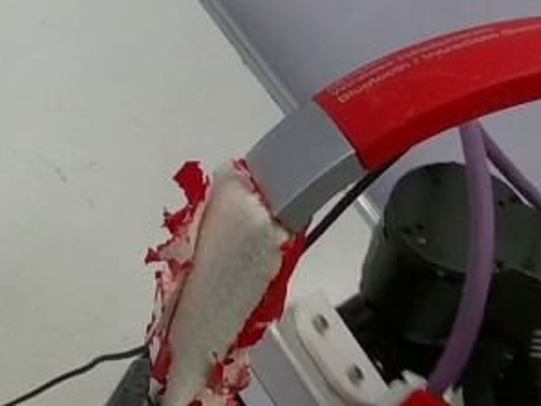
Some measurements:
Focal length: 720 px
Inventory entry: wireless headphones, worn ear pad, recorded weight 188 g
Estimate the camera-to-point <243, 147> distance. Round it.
30 inches
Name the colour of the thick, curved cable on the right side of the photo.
Purple
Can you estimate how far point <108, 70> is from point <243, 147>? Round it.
6 inches
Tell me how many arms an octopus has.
An octopus has eight arms.
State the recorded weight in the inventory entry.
The recorded weight is 188 g.
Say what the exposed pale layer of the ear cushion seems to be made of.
It seems to be made of a soft woven fabric.
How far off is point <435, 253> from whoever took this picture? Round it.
11 inches
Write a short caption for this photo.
A worn pair of wireless headphones with a badly peeling ear cushion, seen close to robot hardware.
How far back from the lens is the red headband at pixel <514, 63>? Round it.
4 inches
